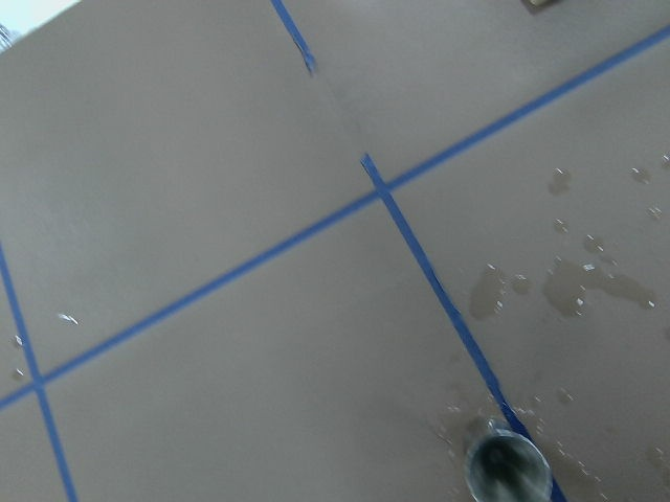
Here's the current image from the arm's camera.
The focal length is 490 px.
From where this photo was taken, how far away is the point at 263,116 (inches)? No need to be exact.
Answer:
20
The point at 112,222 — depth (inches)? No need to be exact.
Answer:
20
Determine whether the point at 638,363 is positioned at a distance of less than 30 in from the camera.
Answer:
yes
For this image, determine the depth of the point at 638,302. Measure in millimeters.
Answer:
396
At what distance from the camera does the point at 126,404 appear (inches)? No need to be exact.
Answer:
19
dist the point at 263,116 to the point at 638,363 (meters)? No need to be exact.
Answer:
0.41
